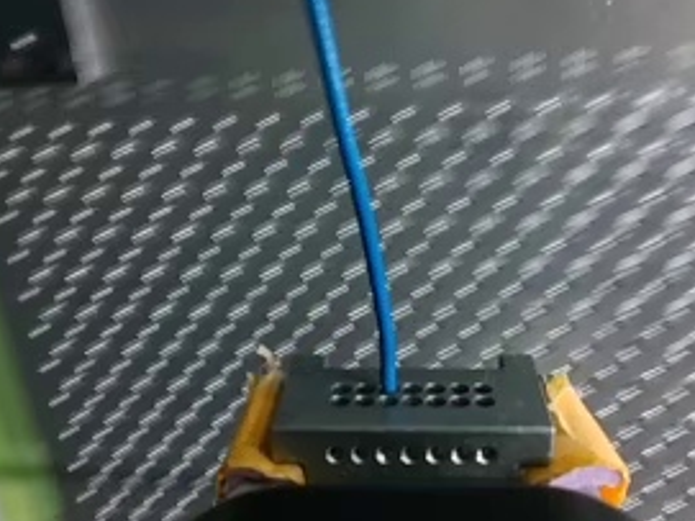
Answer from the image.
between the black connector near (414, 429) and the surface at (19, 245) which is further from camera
The surface at (19, 245).

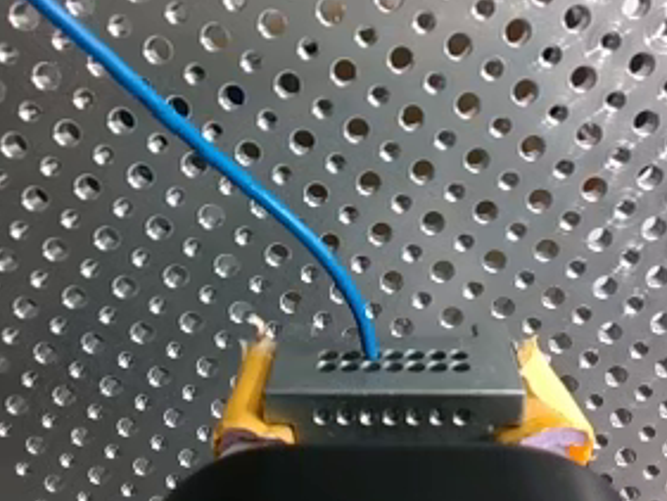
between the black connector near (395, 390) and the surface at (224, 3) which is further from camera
The surface at (224, 3).

